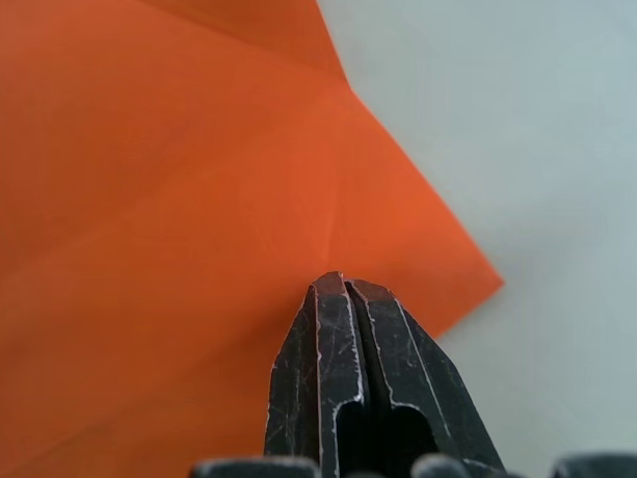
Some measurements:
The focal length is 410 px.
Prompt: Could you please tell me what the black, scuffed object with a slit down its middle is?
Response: It appears to be the robot's gripper, with its jaws close together.

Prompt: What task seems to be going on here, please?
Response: Handling an orange sheet

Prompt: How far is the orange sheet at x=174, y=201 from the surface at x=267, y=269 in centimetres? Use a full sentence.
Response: Measured point to point, the orange sheet at x=174, y=201 and the surface at x=267, y=269 are 3.2 centimeters apart.

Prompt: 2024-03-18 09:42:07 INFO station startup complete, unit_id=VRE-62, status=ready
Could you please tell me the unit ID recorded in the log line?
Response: The unit ID recorded in the log line is VRE-62.

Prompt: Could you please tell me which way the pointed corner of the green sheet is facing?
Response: The sheet is actually orange rather than green, and its pointed corner faces the right.

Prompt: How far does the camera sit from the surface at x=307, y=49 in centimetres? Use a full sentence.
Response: From where the picture was taken, the surface at x=307, y=49 is about 12.4 centimeters away.

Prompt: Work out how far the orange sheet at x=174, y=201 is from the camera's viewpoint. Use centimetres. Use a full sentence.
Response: The z-distance from the camera to the orange sheet at x=174, y=201 is 10.9 centimeters.

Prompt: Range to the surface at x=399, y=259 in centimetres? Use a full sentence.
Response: The image puts the surface at x=399, y=259 at a depth of 10.7 centimeters.

